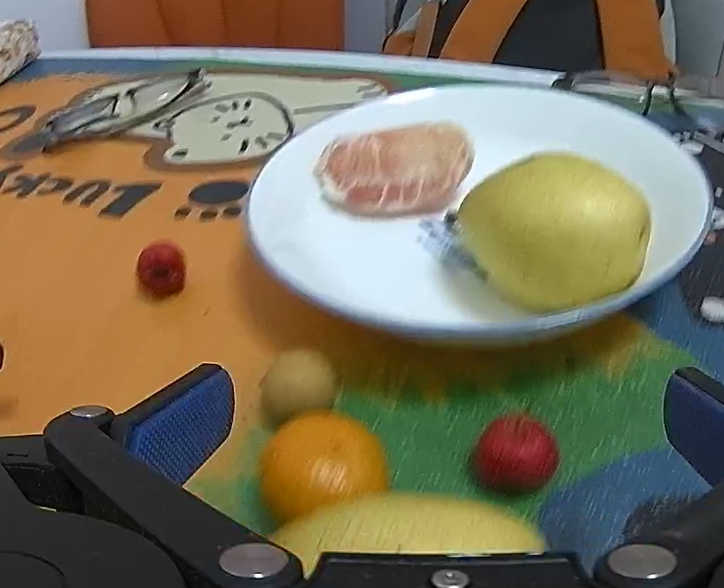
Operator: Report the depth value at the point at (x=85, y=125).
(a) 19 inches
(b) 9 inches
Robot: (a)
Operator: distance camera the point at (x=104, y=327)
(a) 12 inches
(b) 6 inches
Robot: (a)
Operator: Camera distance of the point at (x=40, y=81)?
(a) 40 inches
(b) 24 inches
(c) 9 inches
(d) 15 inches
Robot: (b)
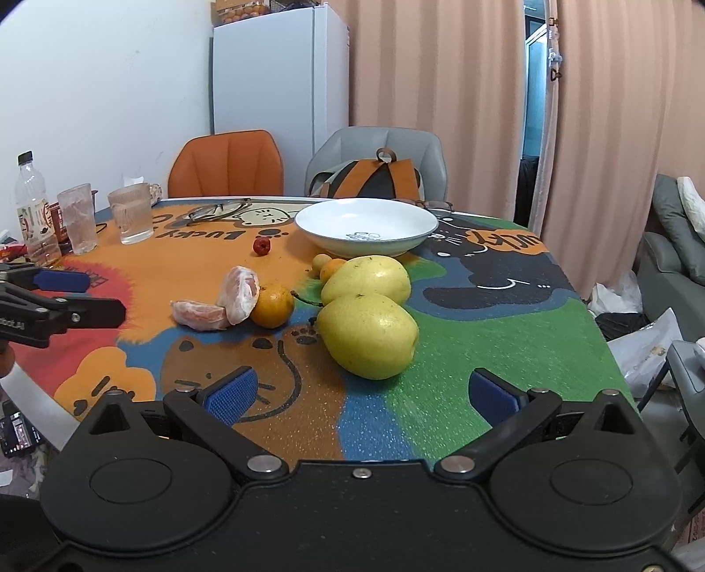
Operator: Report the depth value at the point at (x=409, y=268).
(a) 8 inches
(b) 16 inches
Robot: (b)
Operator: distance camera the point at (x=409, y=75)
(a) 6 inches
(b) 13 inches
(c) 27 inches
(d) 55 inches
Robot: (d)
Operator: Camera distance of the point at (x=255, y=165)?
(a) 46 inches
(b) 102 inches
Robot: (a)
